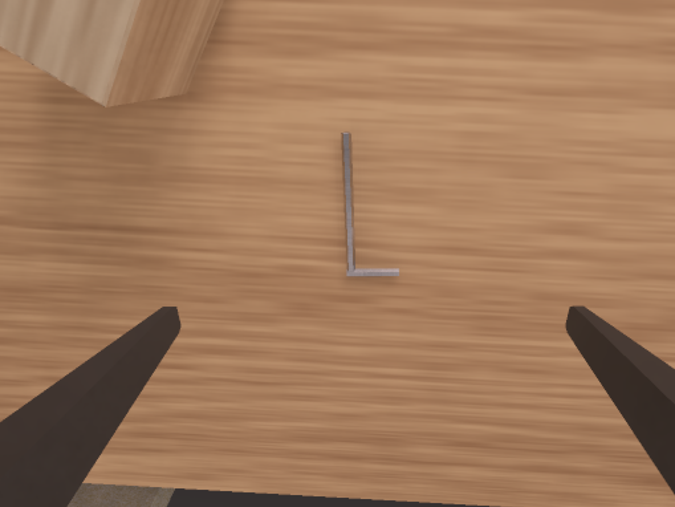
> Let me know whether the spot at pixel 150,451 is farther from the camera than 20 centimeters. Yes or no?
Yes
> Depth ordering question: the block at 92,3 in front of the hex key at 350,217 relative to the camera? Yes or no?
Yes
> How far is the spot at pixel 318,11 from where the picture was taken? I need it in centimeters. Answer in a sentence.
The spot at pixel 318,11 sits 14 centimeters from the camera.
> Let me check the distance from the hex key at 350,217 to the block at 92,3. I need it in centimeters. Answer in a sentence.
The actual distance between the hex key at 350,217 and the block at 92,3 is close to 10 centimeters.
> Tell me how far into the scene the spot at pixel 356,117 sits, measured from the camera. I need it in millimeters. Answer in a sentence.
In this image, the depth of the spot at pixel 356,117 is roughly 149 millimeters.
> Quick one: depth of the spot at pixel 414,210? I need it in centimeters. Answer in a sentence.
Looking through the camera, the spot at pixel 414,210 is about 16 centimeters away.
